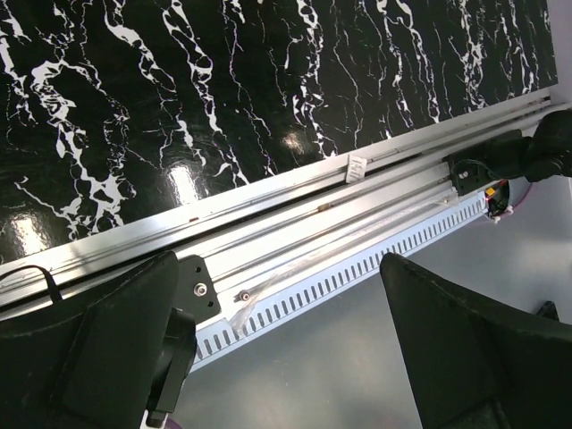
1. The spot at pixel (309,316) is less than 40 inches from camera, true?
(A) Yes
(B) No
A
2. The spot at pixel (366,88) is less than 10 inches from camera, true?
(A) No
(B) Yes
A
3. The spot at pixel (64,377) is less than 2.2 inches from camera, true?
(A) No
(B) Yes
A
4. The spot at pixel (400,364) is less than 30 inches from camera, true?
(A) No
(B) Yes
B
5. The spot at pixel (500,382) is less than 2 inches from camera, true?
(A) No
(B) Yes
A
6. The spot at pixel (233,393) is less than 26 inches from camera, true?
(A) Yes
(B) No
A
